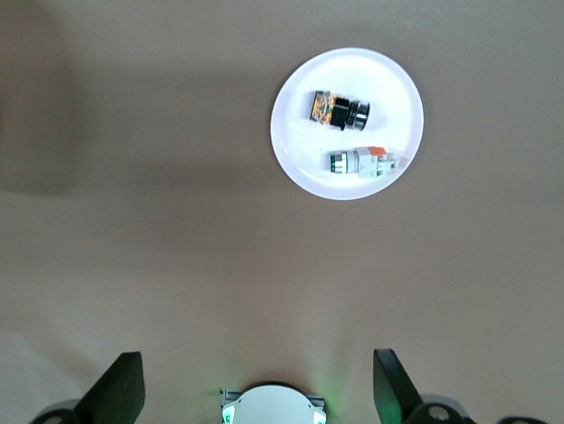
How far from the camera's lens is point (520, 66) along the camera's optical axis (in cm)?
45.0

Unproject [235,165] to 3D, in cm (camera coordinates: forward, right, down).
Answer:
(51.6, -6.1, -6.2)

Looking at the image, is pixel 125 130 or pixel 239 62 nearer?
pixel 239 62

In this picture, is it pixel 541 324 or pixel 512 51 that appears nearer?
pixel 512 51

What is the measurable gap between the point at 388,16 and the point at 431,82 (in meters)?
0.091

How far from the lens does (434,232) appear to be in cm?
54.4

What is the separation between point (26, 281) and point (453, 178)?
0.653 m

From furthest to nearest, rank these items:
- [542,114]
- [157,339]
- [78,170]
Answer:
[157,339]
[78,170]
[542,114]

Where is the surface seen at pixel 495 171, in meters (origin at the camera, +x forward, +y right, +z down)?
(0.503, 0.278, -0.053)

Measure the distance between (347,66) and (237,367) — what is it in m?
0.512

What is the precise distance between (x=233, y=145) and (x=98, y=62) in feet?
0.618

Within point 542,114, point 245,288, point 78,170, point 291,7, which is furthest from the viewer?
point 245,288

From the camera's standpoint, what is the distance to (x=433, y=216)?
0.534 metres

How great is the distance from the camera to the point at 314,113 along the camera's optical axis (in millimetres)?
459

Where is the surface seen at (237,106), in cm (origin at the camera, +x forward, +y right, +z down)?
(48.4, -5.5, -13.0)

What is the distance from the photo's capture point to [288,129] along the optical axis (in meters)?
0.484

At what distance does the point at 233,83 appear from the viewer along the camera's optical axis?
47.3 centimetres

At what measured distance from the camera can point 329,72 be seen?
1.492 ft

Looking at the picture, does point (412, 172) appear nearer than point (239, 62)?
No

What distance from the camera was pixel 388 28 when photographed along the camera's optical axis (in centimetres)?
44.1

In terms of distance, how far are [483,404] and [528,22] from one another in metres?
0.611

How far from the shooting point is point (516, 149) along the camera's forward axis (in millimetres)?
491

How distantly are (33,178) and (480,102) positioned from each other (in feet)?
1.943
